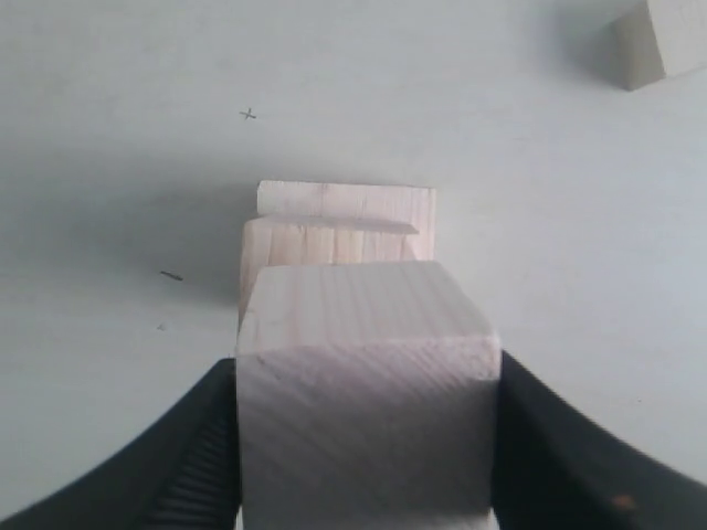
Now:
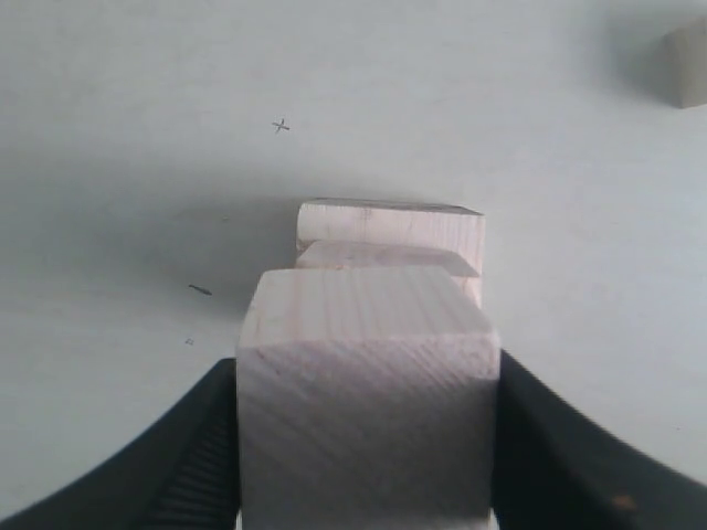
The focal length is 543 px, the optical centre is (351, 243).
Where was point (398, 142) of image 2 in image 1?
[360, 129]
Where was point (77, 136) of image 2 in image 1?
[50, 127]
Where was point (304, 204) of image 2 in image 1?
[264, 181]
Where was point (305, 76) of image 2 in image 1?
[270, 67]
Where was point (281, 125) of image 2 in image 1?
[248, 114]
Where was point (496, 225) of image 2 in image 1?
[456, 207]
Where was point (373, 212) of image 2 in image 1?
[329, 187]
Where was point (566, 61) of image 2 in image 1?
[518, 49]
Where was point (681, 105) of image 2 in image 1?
[628, 88]
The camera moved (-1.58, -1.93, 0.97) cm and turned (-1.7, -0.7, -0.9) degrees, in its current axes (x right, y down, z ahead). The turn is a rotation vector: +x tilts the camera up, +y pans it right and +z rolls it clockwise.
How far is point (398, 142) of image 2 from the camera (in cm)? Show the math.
Same point in image 1: (360, 129)
Lens distortion: small
Without the rotation = (360, 129) rotated by (1.7, 0.7, 0.9) degrees = (369, 112)
Disparity in y = 112 - 142 = -30 px
Pixels from centre = 112 - 243 = -131 px
Depth = (focal length · move down - pixels from centre · move ahead) / disparity = (543 · (-1.93) - (-131) · 0.97) / (-30) = (-1047.99 - (-127.07)) / (-30) = -920.92 / (-30) = 30.7 cm
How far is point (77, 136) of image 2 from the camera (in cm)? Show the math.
Same point in image 1: (50, 127)
Lens distortion: small
Without the rotation = (50, 127) rotated by (1.7, 0.7, 0.9) degrees = (59, 106)
Disparity in y = 106 - 136 = -30 px
Pixels from centre = 106 - 243 = -137 px
Depth = (focal length · move down - pixels from centre · move ahead) / disparity = (543 · (-1.93) - (-137) · 0.97) / (-30) = (-1047.99 - (-132.89)) / (-30) = -915.1 / (-30) = 30.5 cm
